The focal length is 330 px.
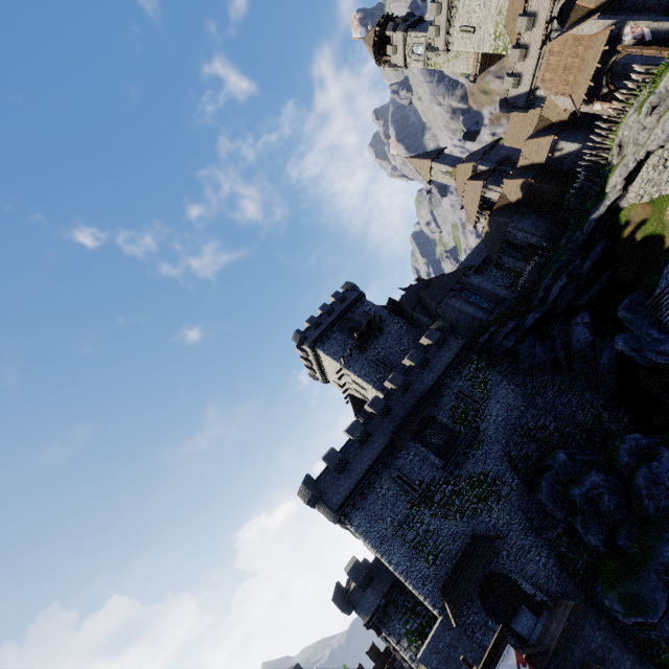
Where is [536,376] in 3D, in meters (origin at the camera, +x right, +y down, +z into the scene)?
(17.85, 3.74, 29.52)

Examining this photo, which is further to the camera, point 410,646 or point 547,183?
point 547,183

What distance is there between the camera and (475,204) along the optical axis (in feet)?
148

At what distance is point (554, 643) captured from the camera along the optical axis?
1844 cm

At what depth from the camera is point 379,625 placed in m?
27.1

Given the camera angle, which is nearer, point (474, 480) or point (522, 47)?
point (474, 480)

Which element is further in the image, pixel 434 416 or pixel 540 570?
pixel 434 416

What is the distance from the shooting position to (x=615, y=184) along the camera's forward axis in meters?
26.0

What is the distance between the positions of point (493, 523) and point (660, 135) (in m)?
28.9

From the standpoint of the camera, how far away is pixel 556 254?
31.8m

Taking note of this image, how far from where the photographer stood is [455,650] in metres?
20.8

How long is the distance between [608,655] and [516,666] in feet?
42.2

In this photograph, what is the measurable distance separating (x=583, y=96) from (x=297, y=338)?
121 feet

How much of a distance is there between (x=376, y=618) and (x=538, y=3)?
65.1 meters

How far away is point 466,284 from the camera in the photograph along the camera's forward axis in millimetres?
36688

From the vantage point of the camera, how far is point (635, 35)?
25672 mm

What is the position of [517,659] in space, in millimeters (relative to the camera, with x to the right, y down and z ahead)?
(7130, 12614, 13000)

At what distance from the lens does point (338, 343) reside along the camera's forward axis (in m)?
41.9

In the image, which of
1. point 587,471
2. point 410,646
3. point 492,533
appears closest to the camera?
point 587,471

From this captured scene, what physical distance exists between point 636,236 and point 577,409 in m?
14.2

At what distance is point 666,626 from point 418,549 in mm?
12938

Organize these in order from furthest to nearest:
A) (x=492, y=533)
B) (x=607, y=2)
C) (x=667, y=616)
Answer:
(x=607, y=2), (x=492, y=533), (x=667, y=616)

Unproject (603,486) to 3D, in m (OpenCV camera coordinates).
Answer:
(16.99, 9.60, 21.11)
